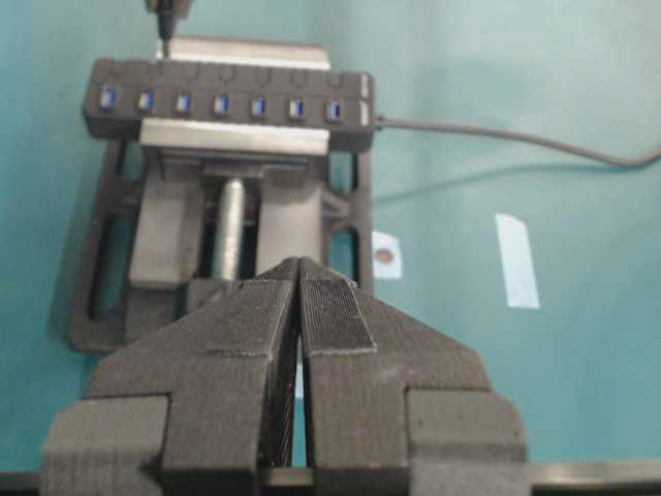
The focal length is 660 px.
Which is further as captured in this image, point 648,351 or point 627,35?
point 627,35

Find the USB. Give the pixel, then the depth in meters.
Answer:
(202, 90), 0.355 meters

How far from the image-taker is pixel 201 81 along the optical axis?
0.36m

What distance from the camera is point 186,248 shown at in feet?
1.10

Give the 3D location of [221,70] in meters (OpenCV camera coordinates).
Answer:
(-0.053, -0.095, 0.361)

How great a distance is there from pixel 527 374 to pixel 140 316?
202 mm

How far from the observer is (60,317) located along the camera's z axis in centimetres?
34.3

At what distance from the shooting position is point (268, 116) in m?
0.35

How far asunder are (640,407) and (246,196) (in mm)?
237

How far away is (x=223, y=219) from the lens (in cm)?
33.4

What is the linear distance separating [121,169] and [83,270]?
0.237ft

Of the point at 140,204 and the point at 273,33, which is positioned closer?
the point at 140,204

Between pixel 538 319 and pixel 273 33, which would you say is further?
pixel 273 33

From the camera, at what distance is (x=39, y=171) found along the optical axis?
1.269 ft

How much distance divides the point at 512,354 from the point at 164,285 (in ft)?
0.61

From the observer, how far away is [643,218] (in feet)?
1.33

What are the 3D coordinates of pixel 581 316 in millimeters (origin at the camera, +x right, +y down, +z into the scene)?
(148, 41, 367)

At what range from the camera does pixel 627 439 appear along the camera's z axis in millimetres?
335
